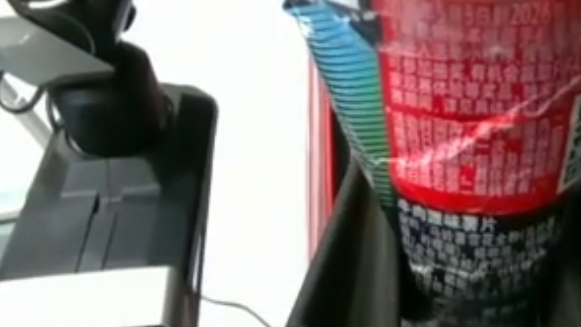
The nearer to the camera, of the surface at column 105, row 12 and the surface at column 52, row 188, is the surface at column 105, row 12.
Of the surface at column 264, row 233 and the surface at column 180, row 192, the one nearer the lens is the surface at column 180, row 192.
The surface at column 264, row 233 and the surface at column 105, row 12 are 96.2 centimetres apart.
